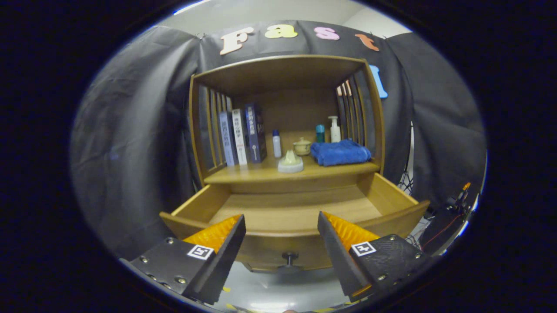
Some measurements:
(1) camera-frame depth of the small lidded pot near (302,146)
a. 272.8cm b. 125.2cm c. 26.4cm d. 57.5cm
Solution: d
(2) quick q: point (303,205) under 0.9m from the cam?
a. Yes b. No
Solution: a
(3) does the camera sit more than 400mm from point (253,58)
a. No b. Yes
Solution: b
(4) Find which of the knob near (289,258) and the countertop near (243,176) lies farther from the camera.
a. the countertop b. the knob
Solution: a
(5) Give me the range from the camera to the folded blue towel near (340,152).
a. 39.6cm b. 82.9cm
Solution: a
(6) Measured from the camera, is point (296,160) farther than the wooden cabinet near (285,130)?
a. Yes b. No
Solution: b
